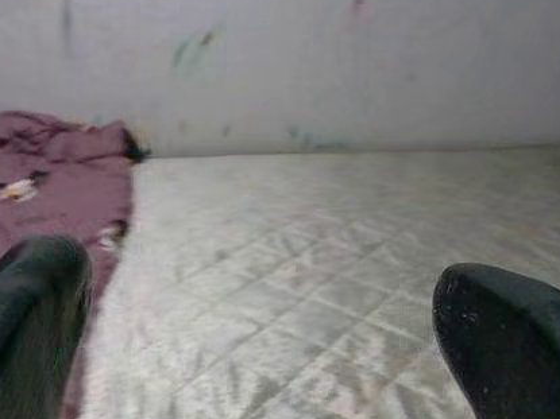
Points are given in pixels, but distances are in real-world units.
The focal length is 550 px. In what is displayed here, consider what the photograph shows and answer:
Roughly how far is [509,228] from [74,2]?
109.0 cm

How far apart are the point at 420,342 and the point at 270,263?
0.956 ft

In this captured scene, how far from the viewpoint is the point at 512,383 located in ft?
0.267

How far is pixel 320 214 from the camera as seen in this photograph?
1.132 m

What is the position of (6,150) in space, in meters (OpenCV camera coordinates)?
(-0.652, -0.142, 1.259)

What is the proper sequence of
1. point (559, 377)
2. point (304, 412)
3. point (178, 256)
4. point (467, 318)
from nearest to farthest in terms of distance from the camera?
point (559, 377) → point (467, 318) → point (304, 412) → point (178, 256)

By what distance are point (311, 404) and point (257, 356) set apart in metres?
0.109

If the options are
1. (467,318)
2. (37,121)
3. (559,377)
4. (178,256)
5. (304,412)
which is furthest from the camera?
(37,121)

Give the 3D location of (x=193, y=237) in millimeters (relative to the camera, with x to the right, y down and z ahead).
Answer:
(-163, 53, 1020)

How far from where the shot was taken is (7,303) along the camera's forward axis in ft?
0.228

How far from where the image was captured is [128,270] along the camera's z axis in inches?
35.41

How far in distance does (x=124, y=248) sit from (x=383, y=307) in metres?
0.463

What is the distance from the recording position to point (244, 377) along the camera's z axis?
2.206ft

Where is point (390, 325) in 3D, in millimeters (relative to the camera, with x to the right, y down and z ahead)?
(156, 165, 787)

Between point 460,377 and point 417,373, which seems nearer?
point 460,377

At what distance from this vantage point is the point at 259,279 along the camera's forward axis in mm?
890

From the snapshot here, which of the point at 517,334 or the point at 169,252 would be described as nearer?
the point at 517,334

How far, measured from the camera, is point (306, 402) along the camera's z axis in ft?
2.094

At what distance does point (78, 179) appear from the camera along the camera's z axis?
45.98 inches

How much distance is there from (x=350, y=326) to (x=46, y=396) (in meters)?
0.730

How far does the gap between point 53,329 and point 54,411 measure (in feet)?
0.050

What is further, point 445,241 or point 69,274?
point 445,241

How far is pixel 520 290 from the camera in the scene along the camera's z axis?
0.280 ft
